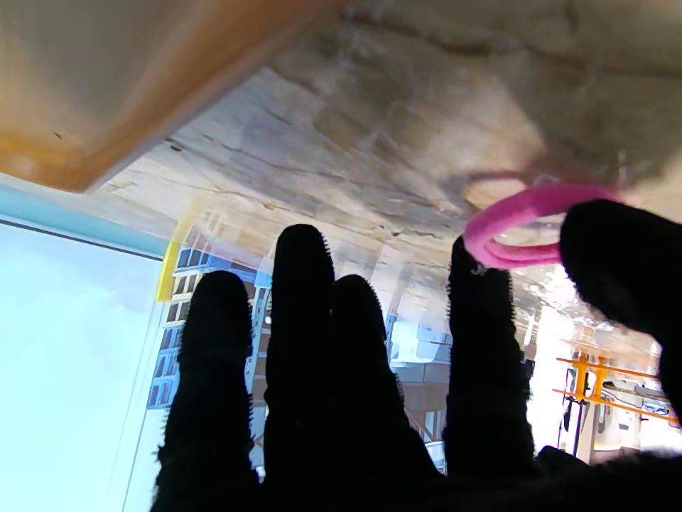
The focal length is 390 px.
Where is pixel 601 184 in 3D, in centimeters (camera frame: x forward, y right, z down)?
(8.4, 6.0, -1.7)

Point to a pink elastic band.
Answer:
(526, 214)

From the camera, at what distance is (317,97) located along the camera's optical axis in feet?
0.275

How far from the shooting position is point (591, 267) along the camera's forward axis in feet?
0.200

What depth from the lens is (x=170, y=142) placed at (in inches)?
5.26

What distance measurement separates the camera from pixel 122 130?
120 mm

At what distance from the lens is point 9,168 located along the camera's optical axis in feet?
0.562

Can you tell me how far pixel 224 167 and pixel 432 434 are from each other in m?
0.719

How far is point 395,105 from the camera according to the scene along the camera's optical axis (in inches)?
3.10

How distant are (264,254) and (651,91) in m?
0.318

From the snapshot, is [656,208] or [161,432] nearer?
[656,208]

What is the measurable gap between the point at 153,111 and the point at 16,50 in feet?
0.096

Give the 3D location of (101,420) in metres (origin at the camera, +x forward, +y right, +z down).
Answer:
(0.390, -0.226, 0.156)

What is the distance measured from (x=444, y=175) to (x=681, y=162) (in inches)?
2.00

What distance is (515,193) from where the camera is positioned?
97mm

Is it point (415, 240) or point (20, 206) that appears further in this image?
point (20, 206)

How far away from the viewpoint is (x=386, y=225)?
0.525 ft

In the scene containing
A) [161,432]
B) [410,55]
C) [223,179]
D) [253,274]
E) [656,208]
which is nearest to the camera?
[410,55]
